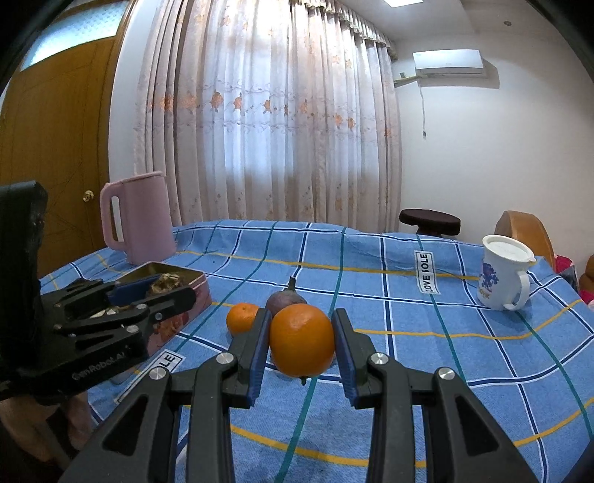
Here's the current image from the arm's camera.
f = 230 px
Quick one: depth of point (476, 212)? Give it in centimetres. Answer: That's 178.2 centimetres.
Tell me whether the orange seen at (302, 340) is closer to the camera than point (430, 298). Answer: Yes
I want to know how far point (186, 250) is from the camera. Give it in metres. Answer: That's 0.525 metres.
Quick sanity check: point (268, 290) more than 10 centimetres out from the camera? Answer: Yes
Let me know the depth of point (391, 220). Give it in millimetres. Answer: 2329 millimetres or so.
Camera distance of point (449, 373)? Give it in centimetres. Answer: I'd say 6.2 centimetres.
